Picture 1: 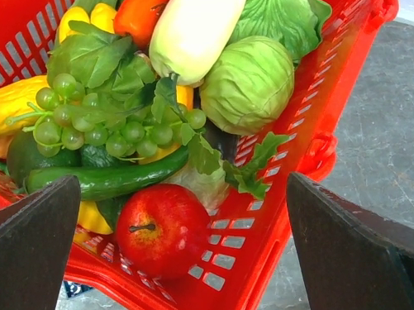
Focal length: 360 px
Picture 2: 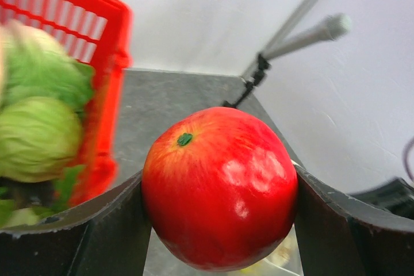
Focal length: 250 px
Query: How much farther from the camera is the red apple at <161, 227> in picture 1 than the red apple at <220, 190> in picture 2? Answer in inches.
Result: 7.1 inches
